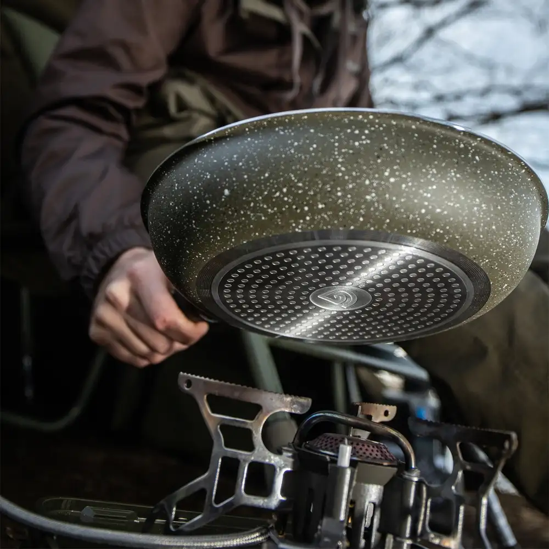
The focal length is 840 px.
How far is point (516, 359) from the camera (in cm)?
78.4
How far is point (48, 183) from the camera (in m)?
0.755
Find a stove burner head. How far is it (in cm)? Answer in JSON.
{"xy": [357, 449], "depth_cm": 54.7}
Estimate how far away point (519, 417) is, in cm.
77.9
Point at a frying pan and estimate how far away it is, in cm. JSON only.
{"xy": [345, 224], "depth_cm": 46.3}
